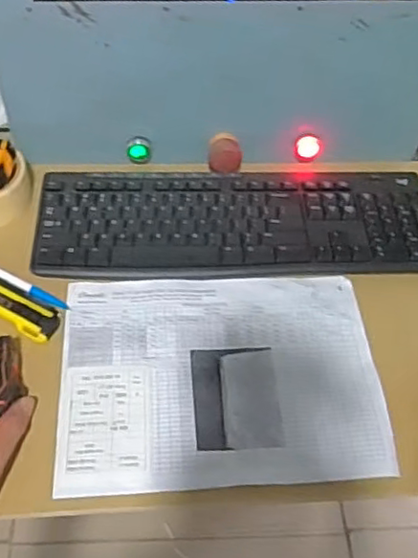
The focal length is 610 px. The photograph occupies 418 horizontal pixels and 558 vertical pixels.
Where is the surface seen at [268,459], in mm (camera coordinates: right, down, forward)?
(51, 156, 540)

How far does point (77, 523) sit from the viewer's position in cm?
149.1

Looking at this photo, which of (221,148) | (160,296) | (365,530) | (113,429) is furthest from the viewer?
(365,530)

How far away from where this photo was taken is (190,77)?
0.624 metres

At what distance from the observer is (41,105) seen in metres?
0.675

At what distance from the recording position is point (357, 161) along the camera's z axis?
2.394 ft

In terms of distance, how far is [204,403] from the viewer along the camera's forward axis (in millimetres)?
563

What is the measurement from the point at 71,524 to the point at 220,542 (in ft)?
1.177

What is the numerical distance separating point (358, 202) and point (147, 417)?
33.3cm

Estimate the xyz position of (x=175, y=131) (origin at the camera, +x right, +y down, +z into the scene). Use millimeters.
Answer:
(-38, -167, 684)

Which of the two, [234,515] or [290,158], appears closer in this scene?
[290,158]

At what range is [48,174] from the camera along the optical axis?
685mm

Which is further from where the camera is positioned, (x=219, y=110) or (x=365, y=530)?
(x=365, y=530)

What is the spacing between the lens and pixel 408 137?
2.363 ft

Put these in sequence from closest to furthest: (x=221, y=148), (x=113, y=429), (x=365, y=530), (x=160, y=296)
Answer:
(x=113, y=429) < (x=160, y=296) < (x=221, y=148) < (x=365, y=530)

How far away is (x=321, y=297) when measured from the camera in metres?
0.638

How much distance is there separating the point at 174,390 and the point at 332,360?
154 mm

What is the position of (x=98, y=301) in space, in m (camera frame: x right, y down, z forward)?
(-0.111, 0.022, 0.612)

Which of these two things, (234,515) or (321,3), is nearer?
(321,3)

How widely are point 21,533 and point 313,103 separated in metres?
1.257

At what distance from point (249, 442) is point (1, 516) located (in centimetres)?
114.3

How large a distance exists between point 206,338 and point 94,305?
0.381ft

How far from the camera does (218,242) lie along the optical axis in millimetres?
641
